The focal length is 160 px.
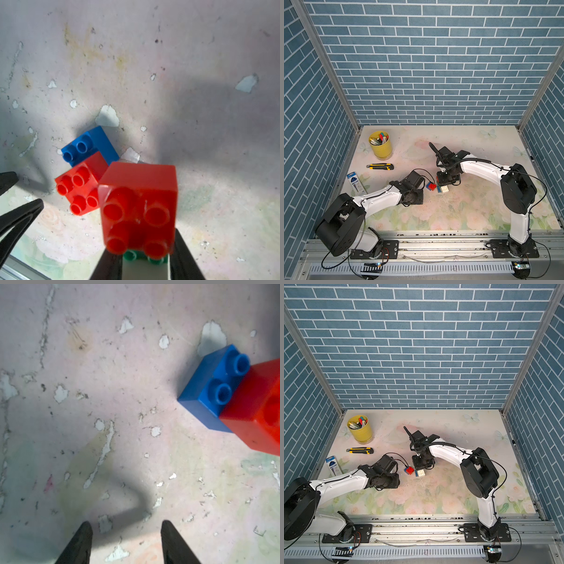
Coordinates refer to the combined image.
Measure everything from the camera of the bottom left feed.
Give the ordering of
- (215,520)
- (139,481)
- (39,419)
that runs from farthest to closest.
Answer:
(215,520)
(139,481)
(39,419)

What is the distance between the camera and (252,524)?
0.132 metres

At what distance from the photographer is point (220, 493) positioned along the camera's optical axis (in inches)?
4.63

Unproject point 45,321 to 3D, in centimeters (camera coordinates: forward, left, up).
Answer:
(7.3, 4.5, 4.5)

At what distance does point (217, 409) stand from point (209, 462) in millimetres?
41

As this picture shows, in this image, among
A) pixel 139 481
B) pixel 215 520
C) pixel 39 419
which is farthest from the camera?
pixel 215 520

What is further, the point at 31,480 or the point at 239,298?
the point at 239,298

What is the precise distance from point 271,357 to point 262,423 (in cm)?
7.0

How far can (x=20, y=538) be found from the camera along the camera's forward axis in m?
0.078

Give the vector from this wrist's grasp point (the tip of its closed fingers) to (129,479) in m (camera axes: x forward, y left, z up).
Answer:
(0.003, -0.002, 0.024)

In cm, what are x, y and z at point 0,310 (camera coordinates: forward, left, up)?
(6.7, 6.2, 4.7)

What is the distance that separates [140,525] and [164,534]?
23mm

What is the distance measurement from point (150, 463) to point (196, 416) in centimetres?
4.0

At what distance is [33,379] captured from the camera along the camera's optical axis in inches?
2.88

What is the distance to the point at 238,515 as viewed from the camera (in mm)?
126

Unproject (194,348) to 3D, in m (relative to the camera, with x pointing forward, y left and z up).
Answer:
(0.098, -0.031, 0.041)

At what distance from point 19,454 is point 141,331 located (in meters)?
0.088

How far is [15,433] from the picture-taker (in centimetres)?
7.3

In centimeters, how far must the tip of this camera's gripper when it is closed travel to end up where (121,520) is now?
0.5

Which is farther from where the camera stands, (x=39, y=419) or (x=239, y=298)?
(x=239, y=298)

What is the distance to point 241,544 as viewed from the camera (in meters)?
0.131

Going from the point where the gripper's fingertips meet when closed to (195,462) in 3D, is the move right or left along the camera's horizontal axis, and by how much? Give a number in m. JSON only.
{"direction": "right", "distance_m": 0.046}

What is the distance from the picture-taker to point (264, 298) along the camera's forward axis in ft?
0.355

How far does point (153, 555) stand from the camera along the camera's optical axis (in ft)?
0.347

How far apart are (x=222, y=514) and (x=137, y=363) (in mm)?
119

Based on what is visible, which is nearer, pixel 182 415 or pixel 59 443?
pixel 59 443

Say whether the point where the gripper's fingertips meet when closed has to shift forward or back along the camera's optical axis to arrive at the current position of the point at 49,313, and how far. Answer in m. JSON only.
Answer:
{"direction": "back", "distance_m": 0.019}
